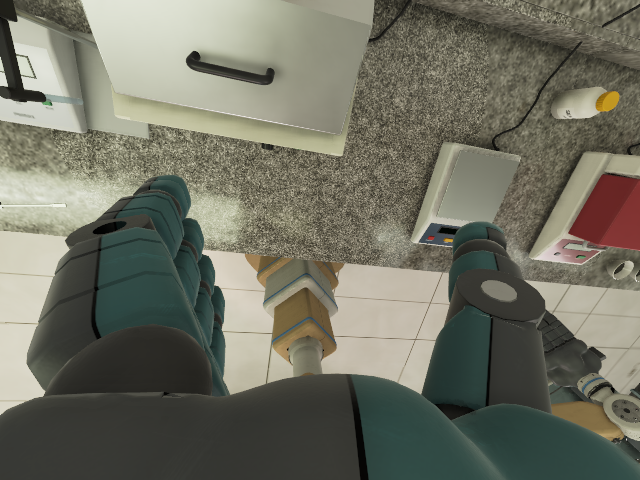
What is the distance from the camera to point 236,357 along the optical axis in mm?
2144

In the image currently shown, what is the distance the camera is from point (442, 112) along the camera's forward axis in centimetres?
68.8

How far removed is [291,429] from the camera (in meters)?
0.027

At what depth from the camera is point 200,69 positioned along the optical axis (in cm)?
32.6

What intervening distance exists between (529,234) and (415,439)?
3.659 feet

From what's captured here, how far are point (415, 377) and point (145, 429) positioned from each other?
2.992m

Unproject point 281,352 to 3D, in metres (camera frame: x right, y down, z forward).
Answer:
(-0.141, 0.411, 0.940)

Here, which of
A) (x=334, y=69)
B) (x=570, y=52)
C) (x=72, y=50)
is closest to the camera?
(x=334, y=69)

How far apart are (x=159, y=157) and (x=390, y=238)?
684 millimetres

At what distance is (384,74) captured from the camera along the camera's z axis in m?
0.635

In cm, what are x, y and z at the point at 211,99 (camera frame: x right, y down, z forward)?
(-16.5, -21.4, 39.2)

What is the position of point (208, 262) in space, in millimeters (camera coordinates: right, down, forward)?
(-76, 15, 176)

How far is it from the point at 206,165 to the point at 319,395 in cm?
73.3

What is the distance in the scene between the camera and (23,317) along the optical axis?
5.785ft

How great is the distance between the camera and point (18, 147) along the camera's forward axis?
0.602 metres

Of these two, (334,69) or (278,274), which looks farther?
(278,274)

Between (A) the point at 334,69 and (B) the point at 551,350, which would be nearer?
(A) the point at 334,69

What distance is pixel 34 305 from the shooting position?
1.738m

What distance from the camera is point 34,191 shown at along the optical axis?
64.3cm

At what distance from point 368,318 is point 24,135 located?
82.80 inches

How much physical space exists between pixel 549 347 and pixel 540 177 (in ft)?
1.645

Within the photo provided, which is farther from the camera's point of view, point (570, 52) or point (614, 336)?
point (614, 336)

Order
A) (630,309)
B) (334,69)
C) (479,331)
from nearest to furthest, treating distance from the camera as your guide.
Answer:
(479,331), (334,69), (630,309)
